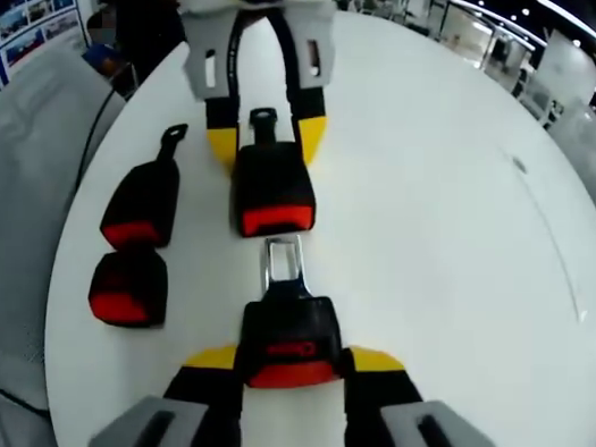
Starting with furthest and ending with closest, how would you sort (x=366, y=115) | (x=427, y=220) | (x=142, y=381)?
1. (x=366, y=115)
2. (x=427, y=220)
3. (x=142, y=381)

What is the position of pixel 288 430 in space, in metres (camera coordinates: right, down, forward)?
(-0.003, 0.113, 0.095)

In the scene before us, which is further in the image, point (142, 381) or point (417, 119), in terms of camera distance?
point (417, 119)

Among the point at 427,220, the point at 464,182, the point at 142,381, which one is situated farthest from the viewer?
the point at 464,182

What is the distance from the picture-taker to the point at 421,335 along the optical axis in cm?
12.8

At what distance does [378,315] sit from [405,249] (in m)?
0.06

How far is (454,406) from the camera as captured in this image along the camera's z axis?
9.8 cm

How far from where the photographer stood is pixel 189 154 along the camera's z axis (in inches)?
8.21

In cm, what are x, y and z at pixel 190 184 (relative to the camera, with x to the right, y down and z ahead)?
(-9.1, -3.5, 18.7)

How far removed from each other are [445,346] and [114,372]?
22.4 cm

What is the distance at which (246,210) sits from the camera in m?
0.14

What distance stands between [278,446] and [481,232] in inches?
9.19

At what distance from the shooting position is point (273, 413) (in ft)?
0.33

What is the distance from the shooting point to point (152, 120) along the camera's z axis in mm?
250

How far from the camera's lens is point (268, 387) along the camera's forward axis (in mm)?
95

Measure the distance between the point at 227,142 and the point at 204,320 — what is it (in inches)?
4.68

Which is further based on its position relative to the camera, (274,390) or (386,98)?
(386,98)

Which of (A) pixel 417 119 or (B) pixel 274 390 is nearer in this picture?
(B) pixel 274 390

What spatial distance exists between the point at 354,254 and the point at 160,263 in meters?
0.13

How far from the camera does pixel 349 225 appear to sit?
171 mm

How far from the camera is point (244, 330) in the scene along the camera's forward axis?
0.11m

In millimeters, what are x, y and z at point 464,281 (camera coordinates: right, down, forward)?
(130, 42, 149)

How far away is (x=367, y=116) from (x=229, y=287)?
0.24 meters
